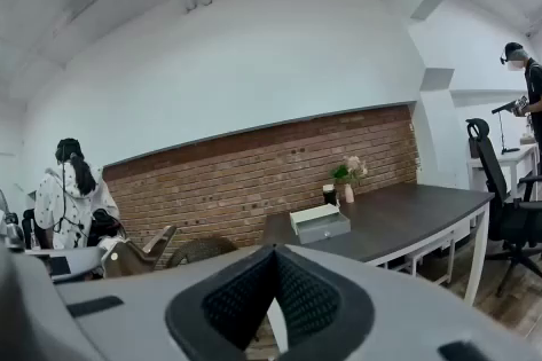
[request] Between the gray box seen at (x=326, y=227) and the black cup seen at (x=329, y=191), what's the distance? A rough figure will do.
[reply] Approx. 0.46 m.
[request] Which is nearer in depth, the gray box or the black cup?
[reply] The gray box.
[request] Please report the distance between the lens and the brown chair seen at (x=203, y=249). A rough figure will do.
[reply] Approx. 1.16 m.
